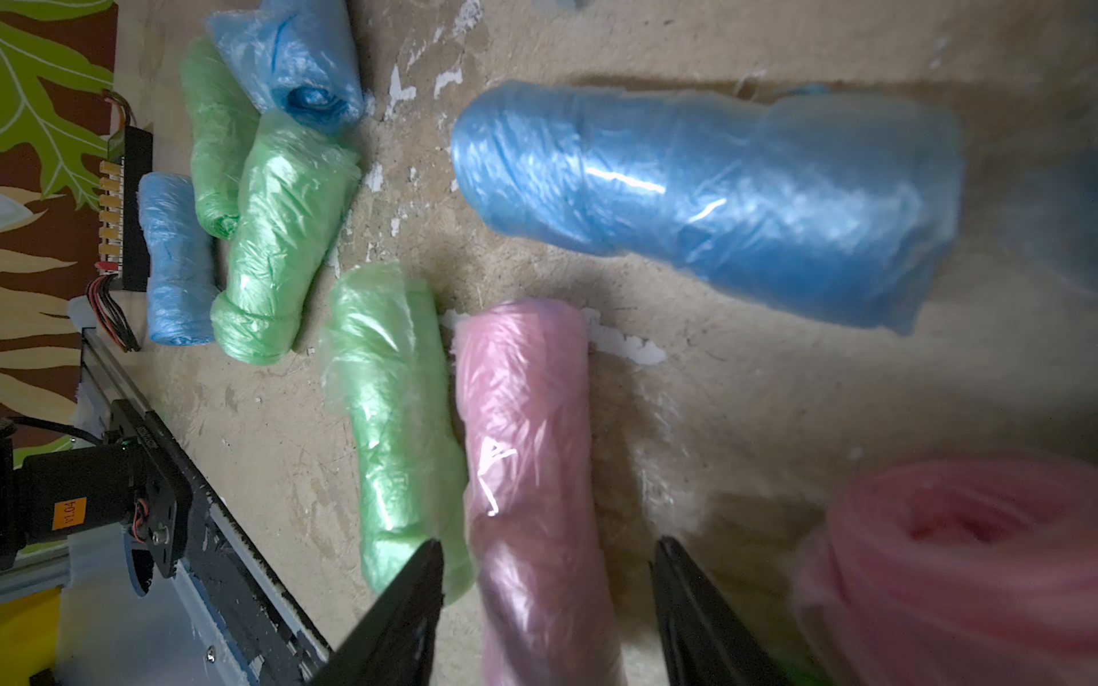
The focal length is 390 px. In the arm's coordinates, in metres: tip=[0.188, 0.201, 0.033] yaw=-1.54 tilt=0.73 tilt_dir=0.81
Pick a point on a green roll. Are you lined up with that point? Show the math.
Green roll: at (391, 415)
Where the gripper would land if lowered straight down: (549, 561)
Offset right in the picture ~ -0.060 m
Offset up in the picture ~ 0.029 m
Picture right, in the arm's axes = (cos(yaw), sin(yaw)) = (cos(-1.54), sin(-1.54)) = (0.031, -1.000)
Picture up, in the arm's axes = (-sin(yaw), cos(yaw)) = (1.000, 0.031)
Move = offset right * picture right + offset up * picture up = -0.060 * (0.031, -1.000) + 0.029 * (1.000, 0.031) = (0.027, 0.061) m
New position = tip + move = (0.188, 0.201) + (0.027, 0.061) = (0.215, 0.262) m
Distance to move = sqrt(0.027**2 + 0.061**2) = 0.067 m
Lined up (within 0.02 m)? 0.067 >= 0.02, so no
